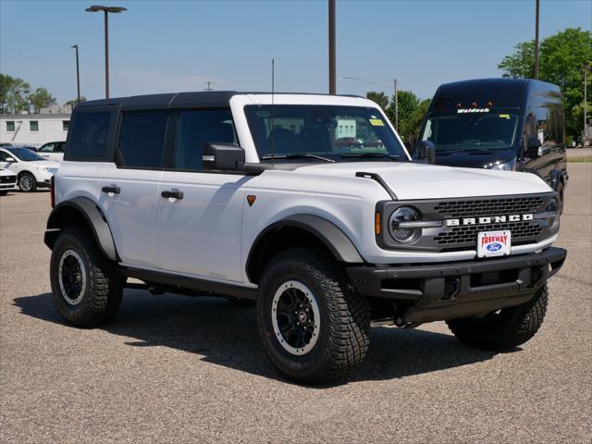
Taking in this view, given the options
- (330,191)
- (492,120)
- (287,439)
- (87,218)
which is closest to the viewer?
(287,439)

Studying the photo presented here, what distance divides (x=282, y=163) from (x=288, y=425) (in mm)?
2160

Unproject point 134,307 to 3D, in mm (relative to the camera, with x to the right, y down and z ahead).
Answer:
(-1576, 835, 9352)

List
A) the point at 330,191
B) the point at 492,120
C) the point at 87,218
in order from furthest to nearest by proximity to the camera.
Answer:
the point at 492,120 → the point at 87,218 → the point at 330,191

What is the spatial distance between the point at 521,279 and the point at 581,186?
25.5m

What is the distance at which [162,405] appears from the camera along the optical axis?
5.61 m

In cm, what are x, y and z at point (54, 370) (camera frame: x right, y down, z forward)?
(-166, 102, 656)

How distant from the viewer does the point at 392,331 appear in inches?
314

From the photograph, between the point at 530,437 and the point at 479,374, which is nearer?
the point at 530,437

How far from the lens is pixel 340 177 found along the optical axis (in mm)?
6012

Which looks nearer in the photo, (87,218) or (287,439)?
(287,439)

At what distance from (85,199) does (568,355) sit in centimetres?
411

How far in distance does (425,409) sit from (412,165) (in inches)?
84.4

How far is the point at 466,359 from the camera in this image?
6.91 m

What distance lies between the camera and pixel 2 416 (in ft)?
17.8

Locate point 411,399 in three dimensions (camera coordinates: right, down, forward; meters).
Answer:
(0.69, 1.06, 5.74)

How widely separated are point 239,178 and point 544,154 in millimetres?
11907

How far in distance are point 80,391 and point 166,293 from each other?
14.1 feet

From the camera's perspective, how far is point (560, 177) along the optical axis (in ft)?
63.3

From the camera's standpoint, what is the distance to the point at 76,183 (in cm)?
832

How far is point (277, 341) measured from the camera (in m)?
6.23

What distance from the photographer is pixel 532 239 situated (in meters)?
6.39

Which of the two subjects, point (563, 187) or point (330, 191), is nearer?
point (330, 191)
